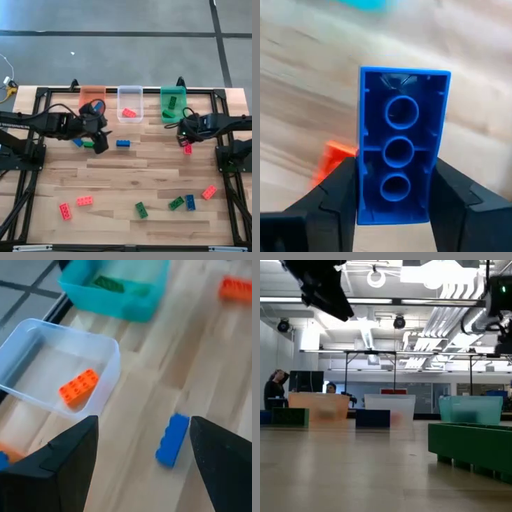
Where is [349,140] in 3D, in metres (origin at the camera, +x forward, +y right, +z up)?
(0.177, -0.029, -0.011)

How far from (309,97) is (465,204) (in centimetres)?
13.9

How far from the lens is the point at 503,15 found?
0.647 feet

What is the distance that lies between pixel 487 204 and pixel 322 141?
134 mm

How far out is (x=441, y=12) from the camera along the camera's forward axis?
0.612ft

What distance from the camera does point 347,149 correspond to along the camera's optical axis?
154 mm

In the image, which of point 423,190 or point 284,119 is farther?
point 284,119

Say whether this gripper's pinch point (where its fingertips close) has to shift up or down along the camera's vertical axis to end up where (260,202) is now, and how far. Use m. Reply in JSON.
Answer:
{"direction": "down", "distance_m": 0.040}

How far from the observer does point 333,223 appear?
0.06m

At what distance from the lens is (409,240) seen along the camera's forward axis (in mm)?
192

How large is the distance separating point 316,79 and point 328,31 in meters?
0.04

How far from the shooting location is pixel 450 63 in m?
0.19

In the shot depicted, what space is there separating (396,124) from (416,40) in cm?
11.9

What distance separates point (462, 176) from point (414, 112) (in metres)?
0.03

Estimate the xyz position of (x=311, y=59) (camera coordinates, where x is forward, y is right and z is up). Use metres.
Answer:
(0.168, -0.057, 0.050)

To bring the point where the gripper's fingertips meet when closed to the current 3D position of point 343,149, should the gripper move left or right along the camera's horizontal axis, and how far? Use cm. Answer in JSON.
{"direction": "left", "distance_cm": 3.1}

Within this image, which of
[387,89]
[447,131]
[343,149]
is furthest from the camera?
[447,131]

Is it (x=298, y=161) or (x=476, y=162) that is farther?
(x=476, y=162)

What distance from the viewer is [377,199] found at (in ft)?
0.32

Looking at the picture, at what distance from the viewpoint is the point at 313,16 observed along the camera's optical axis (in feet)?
0.55

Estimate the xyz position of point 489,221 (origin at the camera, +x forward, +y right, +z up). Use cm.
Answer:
(4.9, 2.1, -2.0)

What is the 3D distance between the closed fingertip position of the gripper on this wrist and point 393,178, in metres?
0.01

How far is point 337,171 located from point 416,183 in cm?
3.2

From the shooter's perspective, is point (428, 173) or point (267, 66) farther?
point (267, 66)

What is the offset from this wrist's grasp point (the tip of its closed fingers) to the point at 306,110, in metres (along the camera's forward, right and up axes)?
(0.059, -0.062, 0.030)

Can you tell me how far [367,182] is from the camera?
0.09 m

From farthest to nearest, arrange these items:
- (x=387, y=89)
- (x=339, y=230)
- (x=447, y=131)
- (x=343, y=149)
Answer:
(x=447, y=131)
(x=343, y=149)
(x=387, y=89)
(x=339, y=230)
